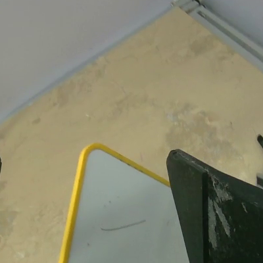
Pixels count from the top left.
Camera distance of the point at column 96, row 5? About 61.2 centimeters.
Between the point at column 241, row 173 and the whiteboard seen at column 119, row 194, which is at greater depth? The point at column 241, row 173.
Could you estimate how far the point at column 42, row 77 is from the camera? About 68.1 centimeters.
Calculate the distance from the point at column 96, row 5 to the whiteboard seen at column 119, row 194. About 49.3 centimeters.
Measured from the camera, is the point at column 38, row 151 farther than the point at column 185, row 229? Yes.
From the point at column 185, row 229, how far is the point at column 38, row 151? About 48.9 centimeters.
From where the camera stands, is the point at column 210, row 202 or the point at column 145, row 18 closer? The point at column 210, row 202.
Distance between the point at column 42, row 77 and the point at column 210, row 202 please About 64.3 centimeters.
